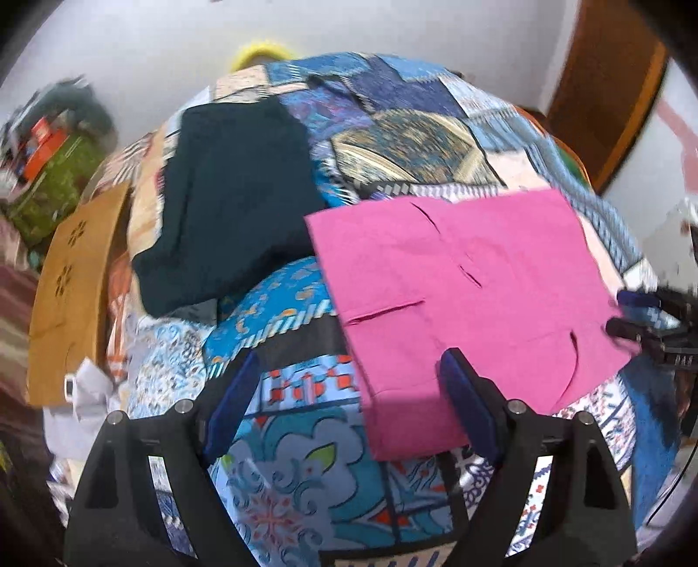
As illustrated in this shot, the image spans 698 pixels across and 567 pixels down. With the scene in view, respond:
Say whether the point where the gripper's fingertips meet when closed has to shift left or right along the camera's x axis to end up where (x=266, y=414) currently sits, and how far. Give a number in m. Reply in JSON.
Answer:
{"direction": "left", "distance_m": 0.049}

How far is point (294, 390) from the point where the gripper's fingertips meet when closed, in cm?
4.5

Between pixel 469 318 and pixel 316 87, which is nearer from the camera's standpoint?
pixel 469 318

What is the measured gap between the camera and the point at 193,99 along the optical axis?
460 mm

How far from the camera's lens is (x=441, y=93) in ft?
1.47

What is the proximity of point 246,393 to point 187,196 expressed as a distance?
294 millimetres

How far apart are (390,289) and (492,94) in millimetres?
2089

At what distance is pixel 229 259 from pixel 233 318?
0.06 metres

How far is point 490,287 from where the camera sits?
0.17 m

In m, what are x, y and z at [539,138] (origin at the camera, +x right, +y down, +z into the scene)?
(0.362, -0.274, 0.363)

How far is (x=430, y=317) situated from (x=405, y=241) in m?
0.07

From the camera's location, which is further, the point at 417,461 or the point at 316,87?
the point at 316,87

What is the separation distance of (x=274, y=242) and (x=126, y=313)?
318mm

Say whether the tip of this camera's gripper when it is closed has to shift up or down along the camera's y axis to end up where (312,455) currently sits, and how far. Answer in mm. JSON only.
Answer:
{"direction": "down", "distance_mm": 55}

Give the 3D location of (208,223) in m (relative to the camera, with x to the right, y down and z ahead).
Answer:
(-0.161, -0.066, 0.272)

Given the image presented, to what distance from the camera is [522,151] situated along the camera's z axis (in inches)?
13.64

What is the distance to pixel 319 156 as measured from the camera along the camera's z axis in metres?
0.33

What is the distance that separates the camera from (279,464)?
0.12 metres

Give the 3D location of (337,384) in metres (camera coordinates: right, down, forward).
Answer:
(-0.007, 0.056, 0.139)

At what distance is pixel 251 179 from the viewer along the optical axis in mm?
284

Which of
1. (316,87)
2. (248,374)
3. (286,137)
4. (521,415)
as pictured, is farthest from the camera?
(316,87)

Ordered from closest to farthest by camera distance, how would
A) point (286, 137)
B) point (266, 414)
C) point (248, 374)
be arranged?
point (248, 374) < point (266, 414) < point (286, 137)

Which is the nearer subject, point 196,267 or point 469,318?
point 469,318

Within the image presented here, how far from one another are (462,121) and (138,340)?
624mm

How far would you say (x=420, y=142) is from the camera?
12.85 inches

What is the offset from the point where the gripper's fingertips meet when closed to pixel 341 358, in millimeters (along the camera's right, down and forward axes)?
(-4, 9, 17)

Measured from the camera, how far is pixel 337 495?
9.9 centimetres
